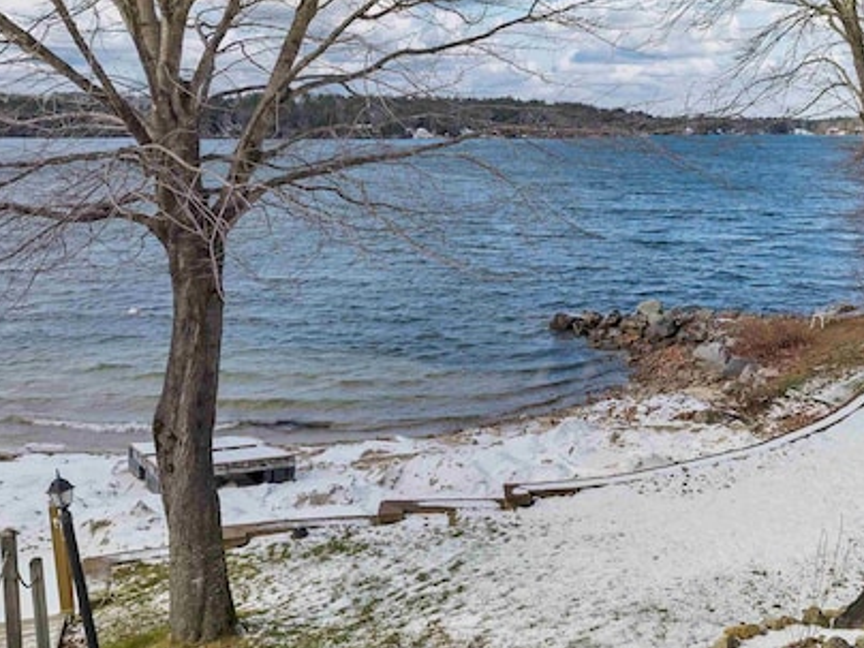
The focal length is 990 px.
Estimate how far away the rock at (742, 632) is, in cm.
529.3
